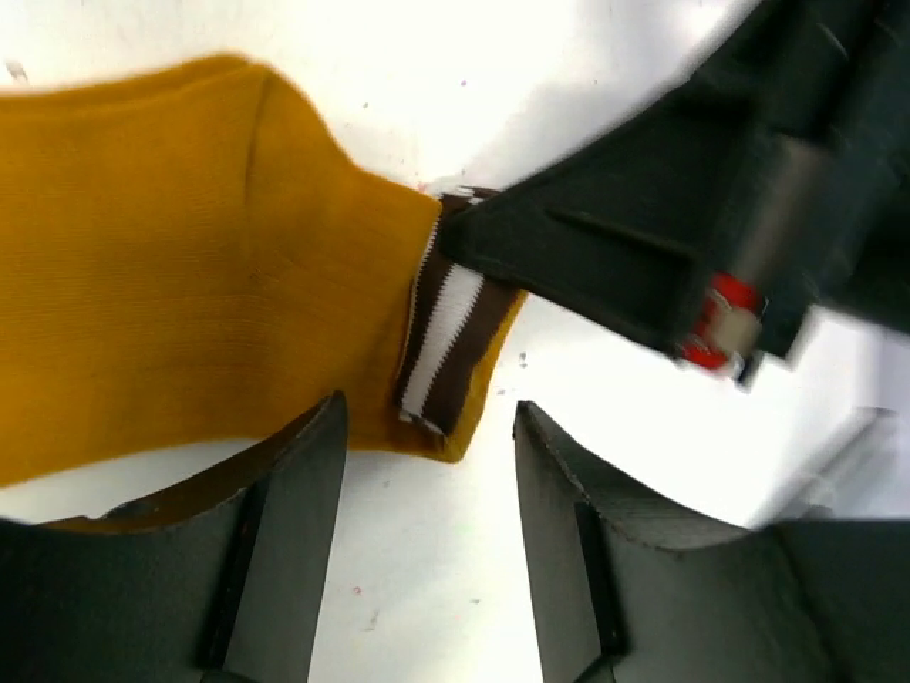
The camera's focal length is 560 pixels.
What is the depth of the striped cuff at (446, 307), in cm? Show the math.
Physical span ≈ 3.0 cm
Edges: (411, 298), (502, 322)
Span in pixels = √((502 - 411)² + (322 - 298)²) = 94 px
Depth = focal length × physical span / span in pixels = 560 × 3.0 / 94 = 17.9 cm
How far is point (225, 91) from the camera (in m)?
0.134
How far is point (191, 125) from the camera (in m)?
0.130
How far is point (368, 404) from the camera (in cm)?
17.5
